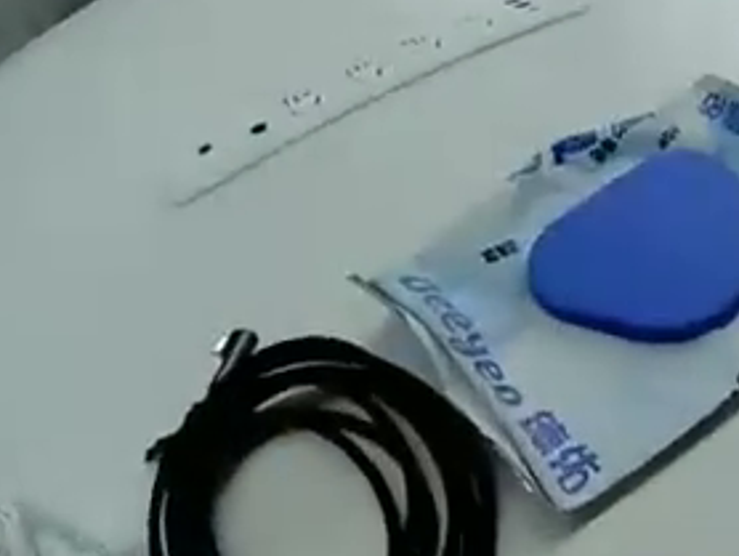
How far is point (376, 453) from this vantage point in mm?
173

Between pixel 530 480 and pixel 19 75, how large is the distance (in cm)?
71.3

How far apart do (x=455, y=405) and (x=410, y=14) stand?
30.9cm

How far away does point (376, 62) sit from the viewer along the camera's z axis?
33.4 centimetres

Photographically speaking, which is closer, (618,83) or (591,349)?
(591,349)

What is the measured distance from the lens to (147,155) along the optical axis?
1.093 ft

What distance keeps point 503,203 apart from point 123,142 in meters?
0.269

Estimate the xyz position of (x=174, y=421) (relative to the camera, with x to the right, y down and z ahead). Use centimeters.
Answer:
(-7.7, 5.4, 20.5)

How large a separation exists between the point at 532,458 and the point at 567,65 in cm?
23.9

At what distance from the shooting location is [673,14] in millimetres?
319

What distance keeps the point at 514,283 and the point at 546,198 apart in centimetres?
4.7

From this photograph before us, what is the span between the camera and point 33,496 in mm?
199

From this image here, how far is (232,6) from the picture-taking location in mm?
471

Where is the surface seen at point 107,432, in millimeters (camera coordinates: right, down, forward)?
(-111, 60, 210)

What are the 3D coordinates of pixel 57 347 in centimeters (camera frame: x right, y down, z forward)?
(-15.7, 3.0, 24.9)

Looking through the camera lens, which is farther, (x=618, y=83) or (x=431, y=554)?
(x=618, y=83)

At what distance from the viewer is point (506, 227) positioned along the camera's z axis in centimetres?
21.1

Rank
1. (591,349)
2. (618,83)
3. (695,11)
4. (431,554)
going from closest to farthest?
1. (431,554)
2. (591,349)
3. (618,83)
4. (695,11)

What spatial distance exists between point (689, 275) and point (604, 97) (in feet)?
0.438

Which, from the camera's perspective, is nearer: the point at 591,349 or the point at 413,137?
the point at 591,349

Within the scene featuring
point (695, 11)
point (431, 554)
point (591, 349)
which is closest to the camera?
point (431, 554)

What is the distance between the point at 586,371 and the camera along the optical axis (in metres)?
0.169

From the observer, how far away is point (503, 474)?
0.163 meters
